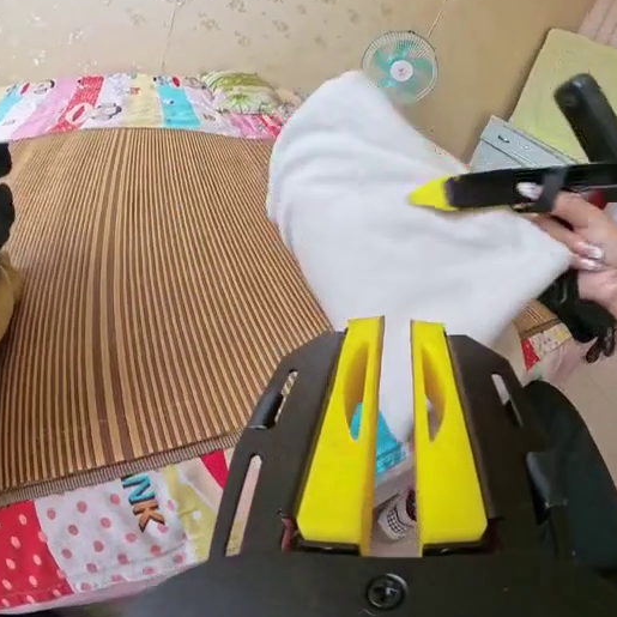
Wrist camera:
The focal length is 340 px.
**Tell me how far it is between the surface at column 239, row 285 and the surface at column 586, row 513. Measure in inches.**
29.1 inches

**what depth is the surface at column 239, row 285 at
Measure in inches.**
24.8 inches

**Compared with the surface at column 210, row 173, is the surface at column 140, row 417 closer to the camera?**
Yes

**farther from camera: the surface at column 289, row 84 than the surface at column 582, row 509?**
Yes

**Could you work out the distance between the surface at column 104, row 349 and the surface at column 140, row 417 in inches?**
5.1 inches

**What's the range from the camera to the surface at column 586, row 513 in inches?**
14.0 inches

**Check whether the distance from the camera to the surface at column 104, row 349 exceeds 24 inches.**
No

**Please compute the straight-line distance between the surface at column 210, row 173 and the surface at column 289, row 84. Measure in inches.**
68.7 inches

